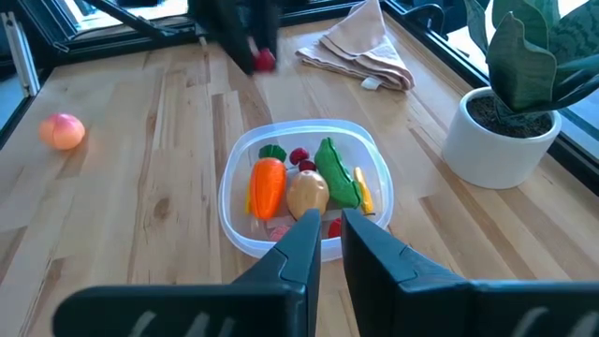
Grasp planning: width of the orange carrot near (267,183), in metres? 0.042 m
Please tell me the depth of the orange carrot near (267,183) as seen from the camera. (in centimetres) 34.7 cm
